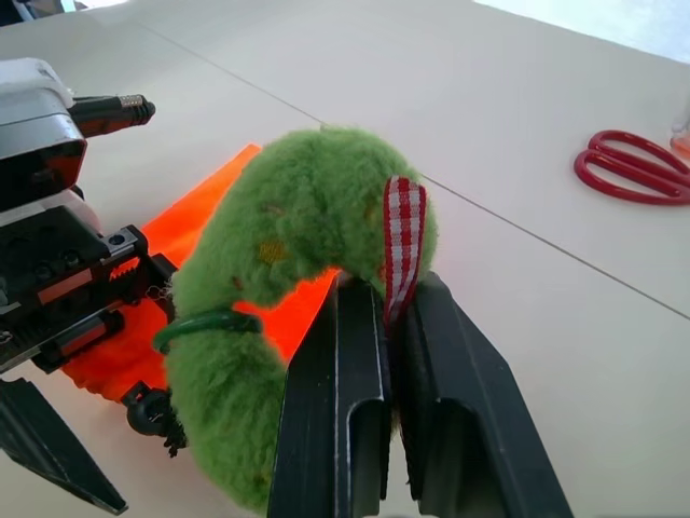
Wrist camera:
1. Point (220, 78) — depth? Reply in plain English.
From the viewpoint of this photo, point (220, 78) is 46.7 centimeters away.
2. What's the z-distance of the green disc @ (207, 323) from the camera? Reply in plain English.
The green disc @ (207, 323) appears at a camera distance of 8.9 centimeters.
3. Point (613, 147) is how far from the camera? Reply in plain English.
The range from the camera to point (613, 147) is 36.6 centimeters.
